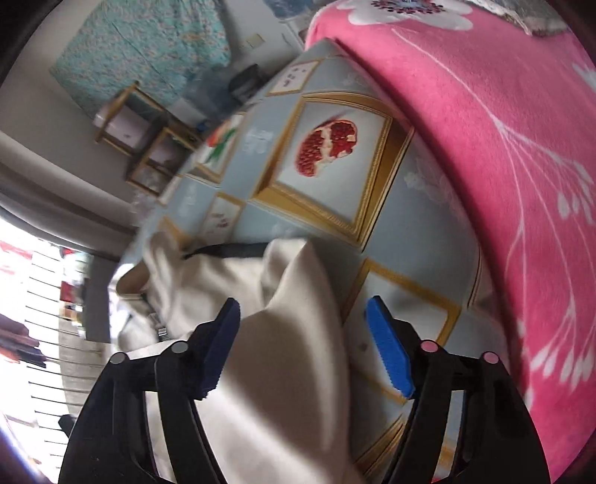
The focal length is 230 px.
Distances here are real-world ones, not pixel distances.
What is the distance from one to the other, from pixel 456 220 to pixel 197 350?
0.531 ft

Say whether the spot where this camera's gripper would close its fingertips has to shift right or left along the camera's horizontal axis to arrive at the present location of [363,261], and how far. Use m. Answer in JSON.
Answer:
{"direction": "right", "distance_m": 0.038}

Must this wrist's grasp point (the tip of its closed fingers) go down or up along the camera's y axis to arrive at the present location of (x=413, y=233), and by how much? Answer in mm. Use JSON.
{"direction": "up", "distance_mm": 44}

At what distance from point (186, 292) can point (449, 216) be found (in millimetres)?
264

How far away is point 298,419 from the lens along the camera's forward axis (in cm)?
11.2

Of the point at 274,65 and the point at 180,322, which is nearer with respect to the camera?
the point at 180,322

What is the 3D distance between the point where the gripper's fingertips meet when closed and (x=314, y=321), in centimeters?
1.4

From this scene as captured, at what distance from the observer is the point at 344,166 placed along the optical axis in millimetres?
172

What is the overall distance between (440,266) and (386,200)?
0.189ft

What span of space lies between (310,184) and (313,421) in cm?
18.0

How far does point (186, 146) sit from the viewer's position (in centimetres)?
98.0

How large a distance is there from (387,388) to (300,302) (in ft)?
0.27

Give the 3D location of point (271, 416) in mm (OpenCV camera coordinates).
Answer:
(-20, 105, 110)

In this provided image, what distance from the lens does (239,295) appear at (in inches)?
7.55

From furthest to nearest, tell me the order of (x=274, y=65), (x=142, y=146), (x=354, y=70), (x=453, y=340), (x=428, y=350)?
(x=274, y=65)
(x=142, y=146)
(x=354, y=70)
(x=453, y=340)
(x=428, y=350)

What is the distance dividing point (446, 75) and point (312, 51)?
0.22 metres

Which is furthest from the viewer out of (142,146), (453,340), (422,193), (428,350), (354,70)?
(142,146)

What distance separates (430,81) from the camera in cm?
14.4

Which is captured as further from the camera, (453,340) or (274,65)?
(274,65)

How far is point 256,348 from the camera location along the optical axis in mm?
134

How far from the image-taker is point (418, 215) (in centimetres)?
13.6

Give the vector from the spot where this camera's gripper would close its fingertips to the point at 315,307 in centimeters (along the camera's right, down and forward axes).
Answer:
(0.6, 0.3, 1.0)

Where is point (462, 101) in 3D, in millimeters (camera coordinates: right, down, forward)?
(128, -117, 125)

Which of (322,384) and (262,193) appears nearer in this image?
(322,384)

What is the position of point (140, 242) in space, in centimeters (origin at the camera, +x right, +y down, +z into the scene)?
(-35.3, -0.6, 40.4)

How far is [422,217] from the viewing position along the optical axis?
5.30 inches

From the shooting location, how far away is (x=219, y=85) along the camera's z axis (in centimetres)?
114.1
